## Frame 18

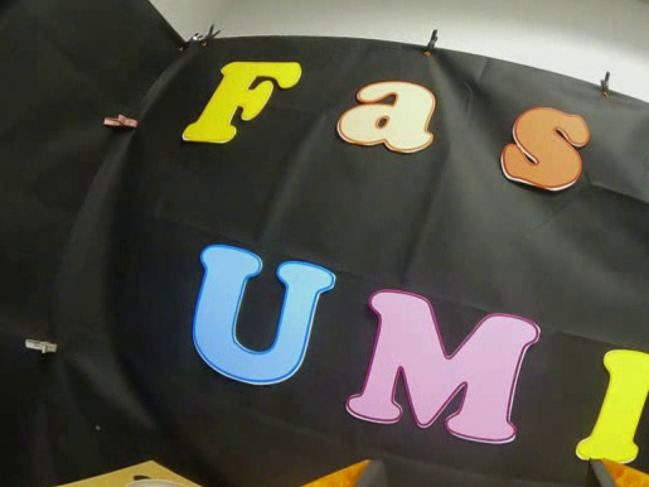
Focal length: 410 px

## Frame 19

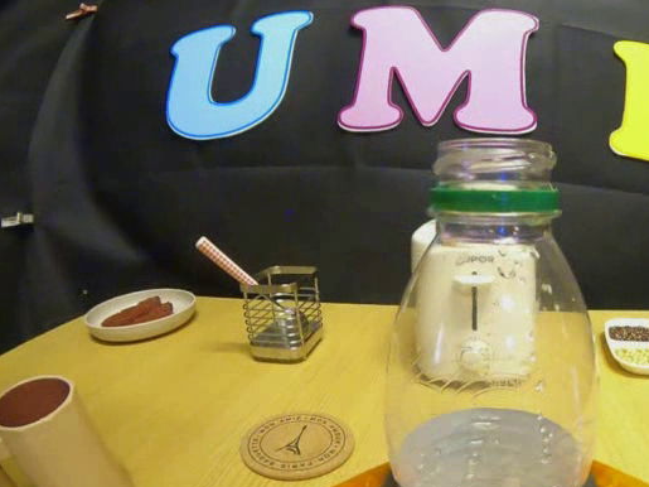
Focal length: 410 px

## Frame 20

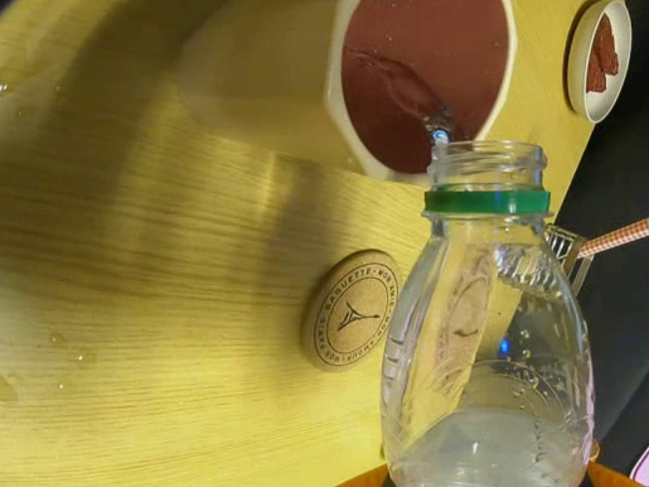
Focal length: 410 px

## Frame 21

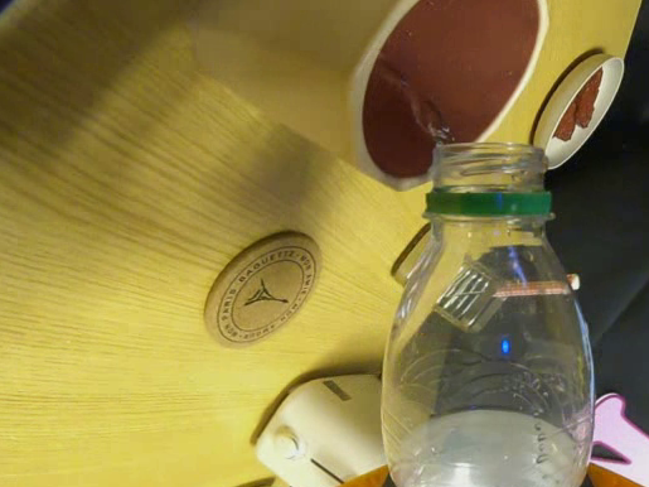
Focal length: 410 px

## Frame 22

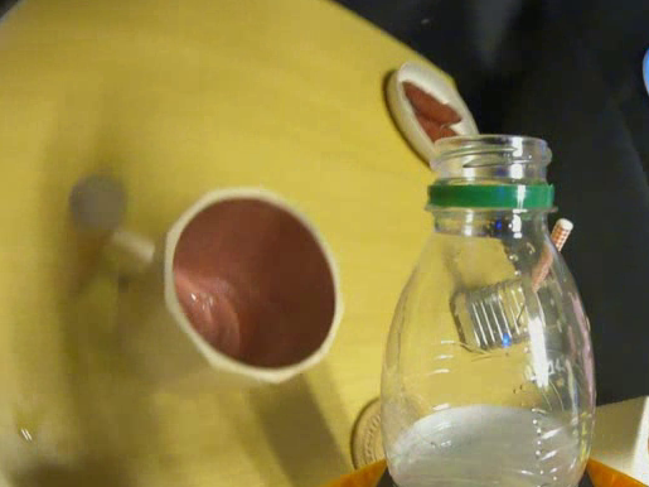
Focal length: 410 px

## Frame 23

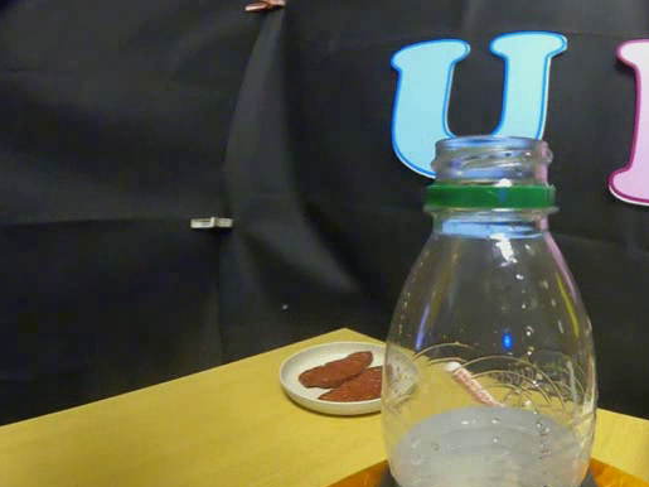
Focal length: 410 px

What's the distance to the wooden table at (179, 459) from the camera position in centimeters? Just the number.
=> 39.1
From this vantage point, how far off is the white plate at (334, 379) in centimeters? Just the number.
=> 53.9
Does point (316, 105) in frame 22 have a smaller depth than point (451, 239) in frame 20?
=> No.
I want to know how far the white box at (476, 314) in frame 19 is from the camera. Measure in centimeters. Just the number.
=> 8.5
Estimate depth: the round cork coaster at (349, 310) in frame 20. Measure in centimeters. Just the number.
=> 24.7
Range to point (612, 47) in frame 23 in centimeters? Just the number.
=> 43.2
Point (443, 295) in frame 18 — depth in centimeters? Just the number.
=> 75.8
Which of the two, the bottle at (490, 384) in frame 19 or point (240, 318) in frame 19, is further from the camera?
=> point (240, 318) in frame 19
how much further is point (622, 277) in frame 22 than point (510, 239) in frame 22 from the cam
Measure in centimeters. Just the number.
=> 41.0
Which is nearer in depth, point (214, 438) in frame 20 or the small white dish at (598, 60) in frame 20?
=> point (214, 438) in frame 20
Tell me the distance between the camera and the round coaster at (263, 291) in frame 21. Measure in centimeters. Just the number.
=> 24.6
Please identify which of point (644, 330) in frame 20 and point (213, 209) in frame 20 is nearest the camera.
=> point (213, 209) in frame 20
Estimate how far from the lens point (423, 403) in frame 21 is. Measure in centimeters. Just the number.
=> 9.0
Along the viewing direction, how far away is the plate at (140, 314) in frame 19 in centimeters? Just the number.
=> 61.4
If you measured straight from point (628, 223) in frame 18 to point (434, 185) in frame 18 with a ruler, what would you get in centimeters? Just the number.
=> 42.9
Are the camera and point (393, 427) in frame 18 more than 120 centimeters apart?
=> No.
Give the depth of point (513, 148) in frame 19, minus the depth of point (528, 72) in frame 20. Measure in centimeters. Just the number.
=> -27.1
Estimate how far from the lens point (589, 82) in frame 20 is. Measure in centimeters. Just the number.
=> 40.1
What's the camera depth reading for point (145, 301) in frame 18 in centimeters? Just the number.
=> 98.1
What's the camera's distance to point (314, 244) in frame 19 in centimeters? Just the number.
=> 74.6
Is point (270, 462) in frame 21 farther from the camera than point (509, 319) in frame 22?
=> Yes.
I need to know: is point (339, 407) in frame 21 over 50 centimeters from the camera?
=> No.
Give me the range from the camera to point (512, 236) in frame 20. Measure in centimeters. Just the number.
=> 8.6
